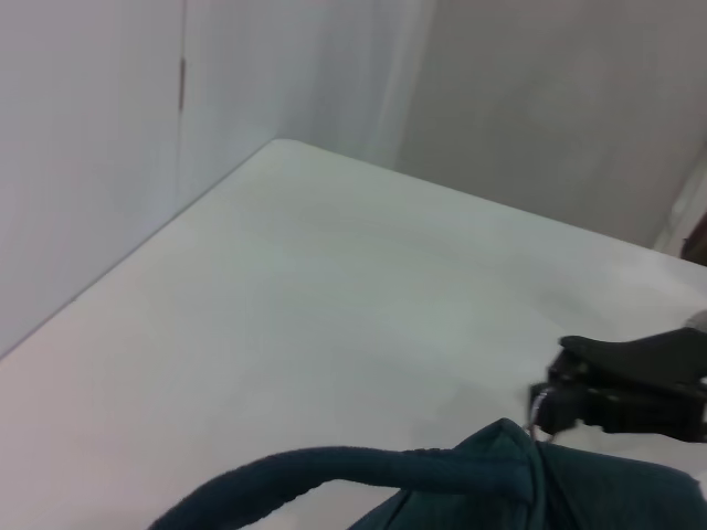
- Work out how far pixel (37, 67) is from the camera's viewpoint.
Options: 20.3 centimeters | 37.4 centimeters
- 37.4 centimeters
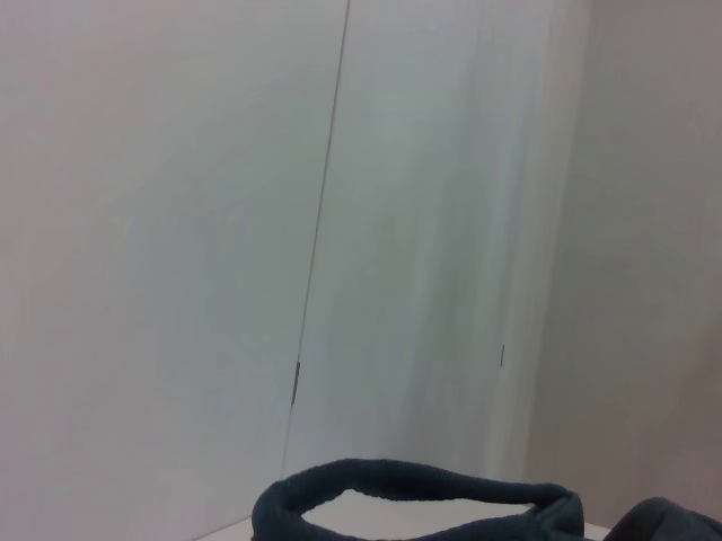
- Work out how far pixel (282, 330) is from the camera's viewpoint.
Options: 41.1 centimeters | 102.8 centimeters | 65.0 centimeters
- 65.0 centimeters
